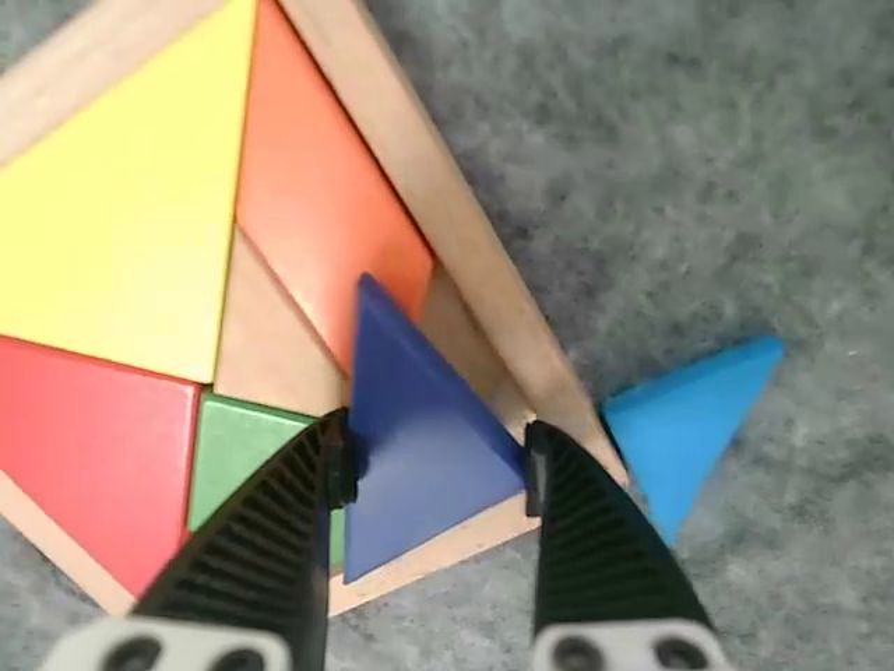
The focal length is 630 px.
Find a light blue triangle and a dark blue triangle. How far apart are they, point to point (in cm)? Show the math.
Light blue triangle: at (690, 420), depth ~ 12.7 cm
Dark blue triangle: at (418, 420), depth ~ 11.2 cm
Offset across the image ~ 5.4 cm
Depth offset = 12.7 - 11.2 = 1.5 cm
Total distance = sqrt(offset across the image**2 + depth offset**2) = sqrt(5.4**2 + 1.5**2) = 5.6 cm
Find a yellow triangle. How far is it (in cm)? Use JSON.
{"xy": [126, 239], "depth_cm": 11.9}
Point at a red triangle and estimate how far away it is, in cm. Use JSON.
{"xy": [99, 449], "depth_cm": 14.0}
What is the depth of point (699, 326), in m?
0.13
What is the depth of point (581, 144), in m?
0.11
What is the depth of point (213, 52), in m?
0.11
